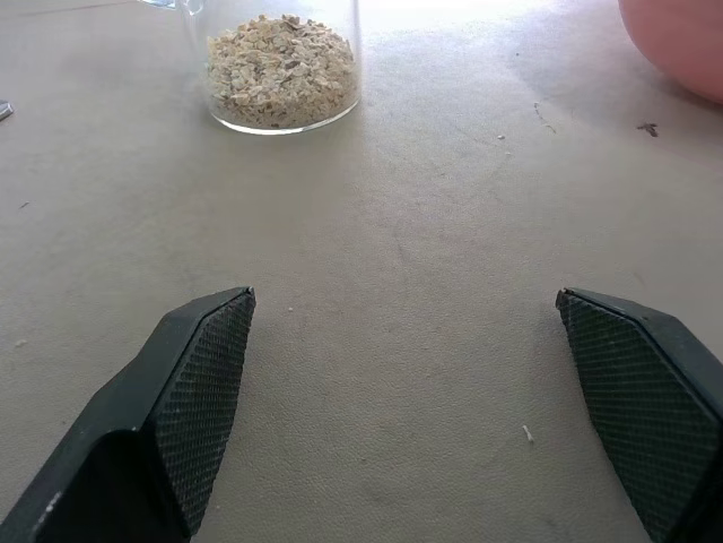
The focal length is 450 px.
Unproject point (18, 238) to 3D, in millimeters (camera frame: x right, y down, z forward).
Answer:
(-102, -11, 127)

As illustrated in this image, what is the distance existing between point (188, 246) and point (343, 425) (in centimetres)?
6.9

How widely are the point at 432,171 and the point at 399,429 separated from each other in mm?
88

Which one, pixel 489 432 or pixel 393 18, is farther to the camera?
pixel 393 18

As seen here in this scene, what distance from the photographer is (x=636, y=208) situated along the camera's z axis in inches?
5.31

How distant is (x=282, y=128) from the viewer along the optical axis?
162 millimetres

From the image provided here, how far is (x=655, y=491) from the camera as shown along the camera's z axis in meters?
0.068

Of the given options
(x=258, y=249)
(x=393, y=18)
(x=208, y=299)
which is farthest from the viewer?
(x=393, y=18)

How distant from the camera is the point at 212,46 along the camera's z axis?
0.162 m

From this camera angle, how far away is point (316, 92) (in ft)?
0.514

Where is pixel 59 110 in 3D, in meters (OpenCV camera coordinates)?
(-0.124, -0.067, 0.176)

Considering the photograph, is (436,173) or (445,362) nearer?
(445,362)

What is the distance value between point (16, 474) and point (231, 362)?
50mm

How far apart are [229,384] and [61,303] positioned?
6.3 centimetres

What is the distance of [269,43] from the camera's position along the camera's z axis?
0.530 feet

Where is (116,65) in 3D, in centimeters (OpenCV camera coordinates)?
(-11.5, -9.7, 20.0)

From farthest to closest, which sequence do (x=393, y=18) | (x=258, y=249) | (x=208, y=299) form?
(x=393, y=18)
(x=258, y=249)
(x=208, y=299)

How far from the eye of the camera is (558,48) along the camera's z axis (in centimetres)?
21.0

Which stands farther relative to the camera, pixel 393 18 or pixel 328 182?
pixel 393 18

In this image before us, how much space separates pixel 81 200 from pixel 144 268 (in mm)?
42

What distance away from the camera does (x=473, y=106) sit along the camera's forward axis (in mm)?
175

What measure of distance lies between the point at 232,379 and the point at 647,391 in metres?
0.070

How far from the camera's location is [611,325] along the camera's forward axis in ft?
0.265
